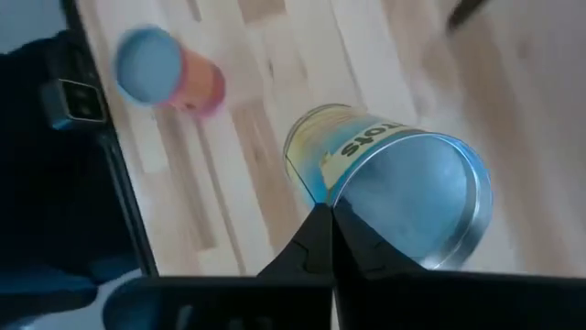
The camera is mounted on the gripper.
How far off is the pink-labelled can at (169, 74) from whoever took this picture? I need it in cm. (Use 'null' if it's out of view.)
About 24.3 cm.

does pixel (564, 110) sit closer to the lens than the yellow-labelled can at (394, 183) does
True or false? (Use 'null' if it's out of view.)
False.

